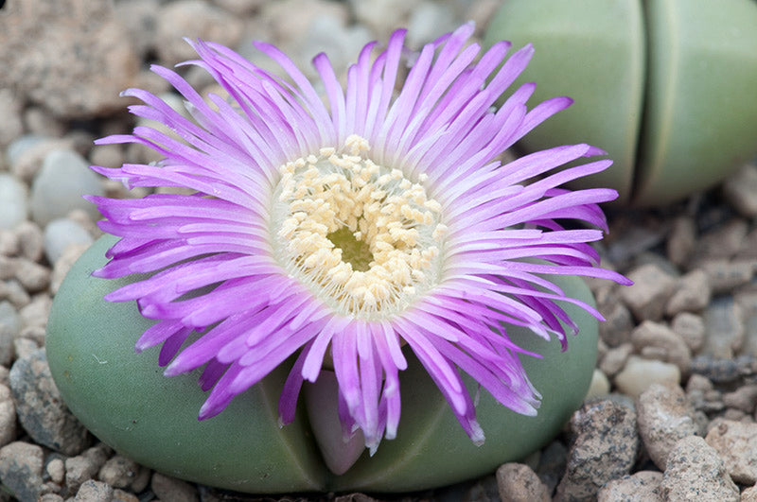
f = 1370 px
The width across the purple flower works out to 3.7cm.
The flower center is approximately 1.2cm in width.
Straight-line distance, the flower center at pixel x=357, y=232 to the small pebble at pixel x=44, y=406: 2.8cm.
